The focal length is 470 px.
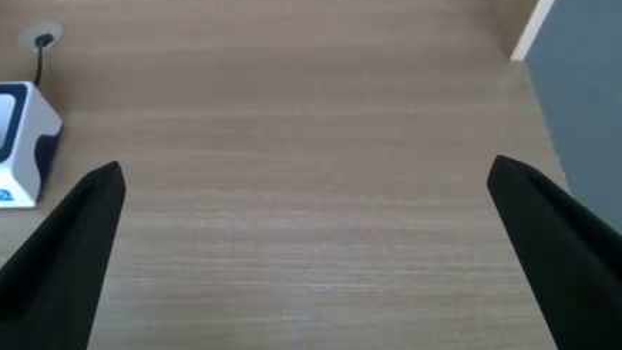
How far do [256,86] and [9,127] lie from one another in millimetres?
257

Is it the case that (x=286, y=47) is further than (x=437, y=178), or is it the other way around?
(x=286, y=47)

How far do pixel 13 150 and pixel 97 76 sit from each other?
16.6 cm

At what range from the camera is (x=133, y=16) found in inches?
23.77

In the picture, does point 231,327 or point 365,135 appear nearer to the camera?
point 231,327

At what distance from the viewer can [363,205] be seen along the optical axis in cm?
45.0

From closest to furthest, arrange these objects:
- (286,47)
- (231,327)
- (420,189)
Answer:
(231,327), (420,189), (286,47)

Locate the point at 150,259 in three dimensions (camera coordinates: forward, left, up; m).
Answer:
(0.411, 0.147, -0.077)

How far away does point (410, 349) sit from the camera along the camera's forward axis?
380mm

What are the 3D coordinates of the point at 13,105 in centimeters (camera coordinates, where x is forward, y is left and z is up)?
(42.9, 28.8, 6.8)

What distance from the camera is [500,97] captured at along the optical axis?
0.529 m

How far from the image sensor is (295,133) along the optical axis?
19.52 inches

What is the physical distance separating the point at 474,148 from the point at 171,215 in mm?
310

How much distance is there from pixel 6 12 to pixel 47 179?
0.315m

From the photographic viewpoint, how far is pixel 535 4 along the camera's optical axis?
0.506 meters

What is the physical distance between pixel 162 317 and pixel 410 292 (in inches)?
8.40

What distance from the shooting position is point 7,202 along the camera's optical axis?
427 millimetres

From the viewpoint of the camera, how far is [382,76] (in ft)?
1.779

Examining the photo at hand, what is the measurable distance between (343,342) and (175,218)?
19.1cm

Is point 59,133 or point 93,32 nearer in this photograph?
point 59,133

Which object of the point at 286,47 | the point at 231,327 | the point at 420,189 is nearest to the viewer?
the point at 231,327

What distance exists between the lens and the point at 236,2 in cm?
61.8

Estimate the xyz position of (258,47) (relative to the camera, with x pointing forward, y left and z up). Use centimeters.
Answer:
(56.9, 6.4, 15.4)
